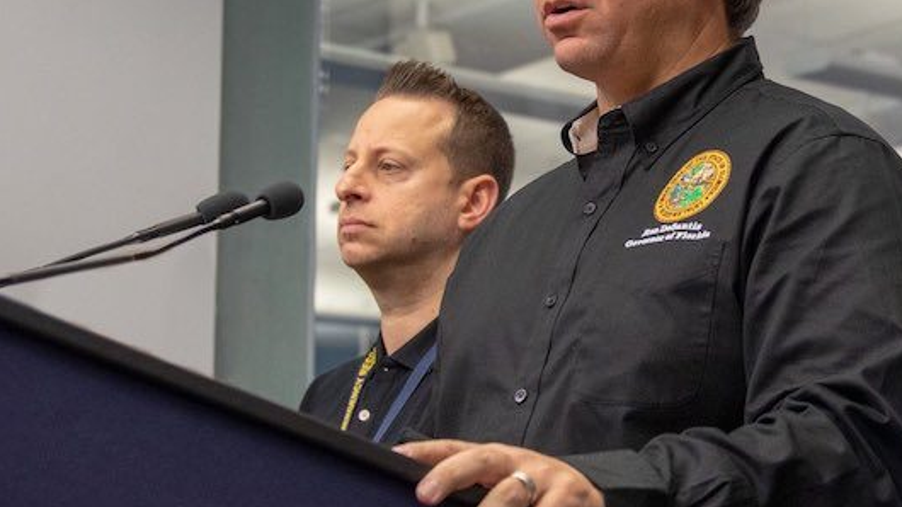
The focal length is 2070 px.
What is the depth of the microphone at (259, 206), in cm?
222.7
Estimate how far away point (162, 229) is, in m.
2.092
